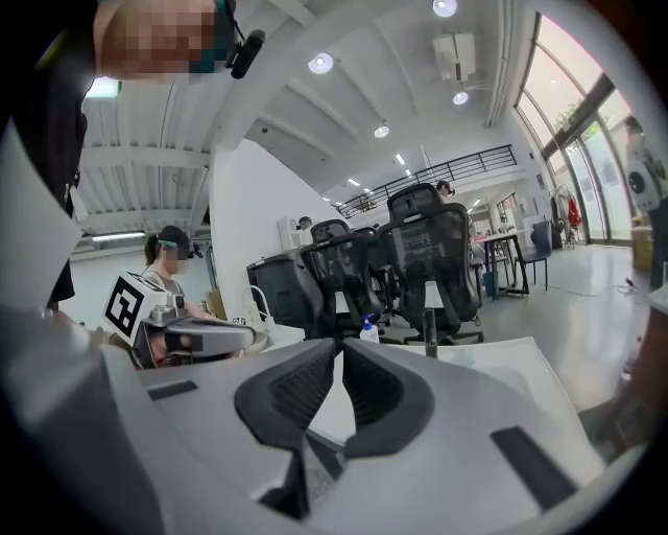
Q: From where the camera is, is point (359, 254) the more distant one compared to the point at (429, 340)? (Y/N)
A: Y
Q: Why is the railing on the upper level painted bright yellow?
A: It isn't yellow; it's black.
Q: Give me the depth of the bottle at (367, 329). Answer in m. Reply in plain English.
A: Roughly 0.530 m from the viewpoint.
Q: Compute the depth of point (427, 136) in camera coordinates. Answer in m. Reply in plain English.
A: Looks like 4.081 m.
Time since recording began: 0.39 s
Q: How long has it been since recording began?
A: It has been 0.39 seconds since recording began.
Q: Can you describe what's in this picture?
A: A fisheye view past a gripper's dark jaws shows a bright, high-ceilinged workspace with office chairs, a white table and a few people.
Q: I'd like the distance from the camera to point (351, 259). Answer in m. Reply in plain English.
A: Depth: 1.043 m.
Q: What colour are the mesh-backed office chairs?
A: Black.
